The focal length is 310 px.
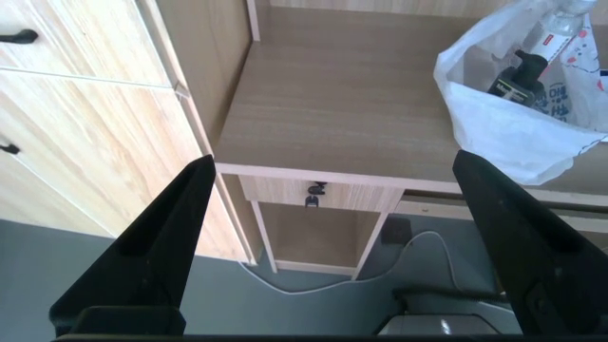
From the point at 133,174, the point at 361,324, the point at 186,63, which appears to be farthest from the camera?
the point at 361,324

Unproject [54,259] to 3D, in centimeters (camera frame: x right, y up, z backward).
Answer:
(-91.0, -29.9, -117.9)

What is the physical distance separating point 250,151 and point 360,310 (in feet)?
2.52

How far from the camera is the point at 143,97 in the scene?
461mm

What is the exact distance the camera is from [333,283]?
1.10 m

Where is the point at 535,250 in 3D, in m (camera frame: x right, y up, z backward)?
(0.062, -0.019, -0.083)

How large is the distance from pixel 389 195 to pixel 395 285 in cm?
65.0

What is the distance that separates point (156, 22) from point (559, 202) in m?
0.67

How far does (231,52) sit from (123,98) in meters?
0.22

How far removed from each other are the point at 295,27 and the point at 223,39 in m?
0.23

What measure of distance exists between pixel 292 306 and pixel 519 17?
0.96 meters

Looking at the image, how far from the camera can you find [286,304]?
3.481 feet

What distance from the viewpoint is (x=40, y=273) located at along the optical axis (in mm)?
1150

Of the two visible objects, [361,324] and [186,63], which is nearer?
[186,63]

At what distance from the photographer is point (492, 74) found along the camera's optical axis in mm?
603

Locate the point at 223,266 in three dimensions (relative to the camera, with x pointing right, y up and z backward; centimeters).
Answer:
(-27.3, -31.3, -113.4)

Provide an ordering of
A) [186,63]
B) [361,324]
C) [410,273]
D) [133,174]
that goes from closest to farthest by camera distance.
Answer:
[186,63] → [133,174] → [361,324] → [410,273]

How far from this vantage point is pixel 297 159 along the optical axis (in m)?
0.50

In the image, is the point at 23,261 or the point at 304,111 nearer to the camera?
the point at 304,111

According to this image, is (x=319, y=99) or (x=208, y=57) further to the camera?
(x=319, y=99)

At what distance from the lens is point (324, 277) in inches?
43.55

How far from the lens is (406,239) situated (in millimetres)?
1178

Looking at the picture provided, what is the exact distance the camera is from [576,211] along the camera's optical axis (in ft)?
1.84
